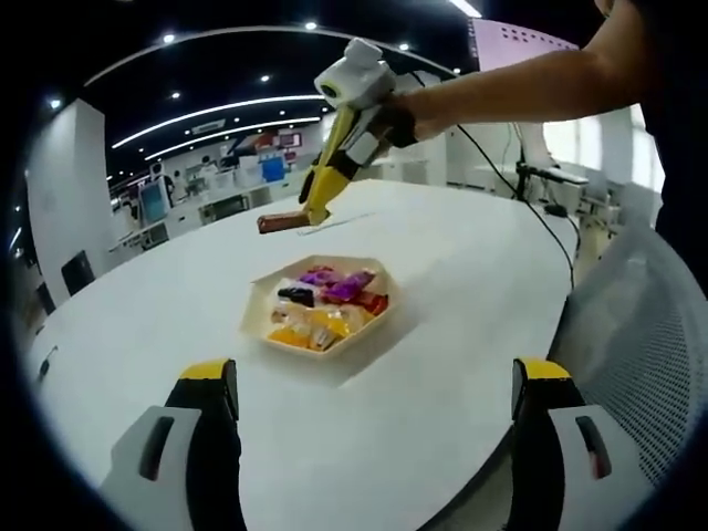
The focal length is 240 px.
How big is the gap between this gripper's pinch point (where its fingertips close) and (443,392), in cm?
12.2

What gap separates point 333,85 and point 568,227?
2.485 feet

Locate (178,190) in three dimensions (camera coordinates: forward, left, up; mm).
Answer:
(4008, 4580, 1741)

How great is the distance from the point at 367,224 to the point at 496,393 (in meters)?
0.530

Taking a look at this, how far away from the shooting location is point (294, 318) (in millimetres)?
269

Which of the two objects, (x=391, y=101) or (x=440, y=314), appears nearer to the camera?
(x=391, y=101)

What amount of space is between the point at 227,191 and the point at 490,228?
239.8 cm

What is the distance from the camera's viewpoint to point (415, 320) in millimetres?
288

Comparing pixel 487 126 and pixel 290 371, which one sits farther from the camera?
pixel 487 126

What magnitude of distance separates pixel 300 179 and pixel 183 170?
204.95 inches

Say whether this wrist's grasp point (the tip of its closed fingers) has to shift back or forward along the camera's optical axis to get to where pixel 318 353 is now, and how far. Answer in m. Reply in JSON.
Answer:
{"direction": "forward", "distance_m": 0.087}

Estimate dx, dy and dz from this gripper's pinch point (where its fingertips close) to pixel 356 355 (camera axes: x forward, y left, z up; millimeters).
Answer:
(119, 11, -51)

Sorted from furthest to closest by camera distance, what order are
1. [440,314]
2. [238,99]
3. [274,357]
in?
1. [238,99]
2. [440,314]
3. [274,357]

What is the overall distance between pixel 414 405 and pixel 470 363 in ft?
0.256

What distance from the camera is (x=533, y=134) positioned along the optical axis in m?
0.807

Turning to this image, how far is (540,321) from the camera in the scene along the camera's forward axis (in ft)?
0.810

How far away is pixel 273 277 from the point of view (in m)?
0.351

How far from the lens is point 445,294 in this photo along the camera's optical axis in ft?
1.078

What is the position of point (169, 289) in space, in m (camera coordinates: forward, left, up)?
(0.396, 0.468, -0.061)

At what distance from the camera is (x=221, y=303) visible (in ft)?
1.127

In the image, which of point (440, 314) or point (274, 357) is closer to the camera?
point (274, 357)

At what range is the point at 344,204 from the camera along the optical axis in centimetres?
88.2

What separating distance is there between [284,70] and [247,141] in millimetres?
2773

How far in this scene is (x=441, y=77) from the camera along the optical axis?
368.2cm

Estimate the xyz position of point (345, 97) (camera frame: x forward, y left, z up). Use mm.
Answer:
(211, 26, 183)

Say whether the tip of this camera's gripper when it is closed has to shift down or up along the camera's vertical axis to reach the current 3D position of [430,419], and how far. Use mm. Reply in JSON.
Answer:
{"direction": "down", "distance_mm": 86}

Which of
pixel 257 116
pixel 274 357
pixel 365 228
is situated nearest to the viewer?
pixel 274 357
